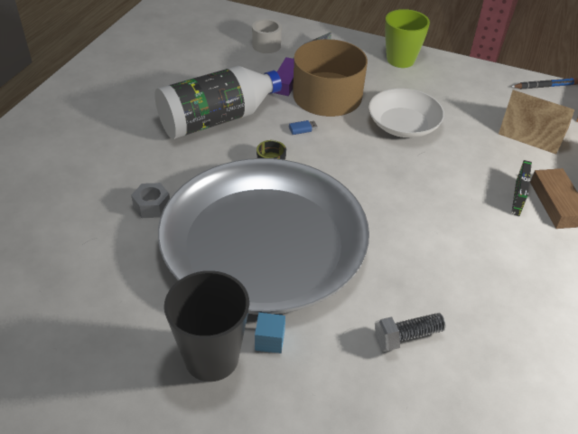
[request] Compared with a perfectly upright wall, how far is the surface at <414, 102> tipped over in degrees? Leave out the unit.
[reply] 46
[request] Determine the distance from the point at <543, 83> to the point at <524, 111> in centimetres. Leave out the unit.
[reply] 15.0
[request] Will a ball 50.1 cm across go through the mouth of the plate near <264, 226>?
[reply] No
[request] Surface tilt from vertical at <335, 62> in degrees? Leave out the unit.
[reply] 1
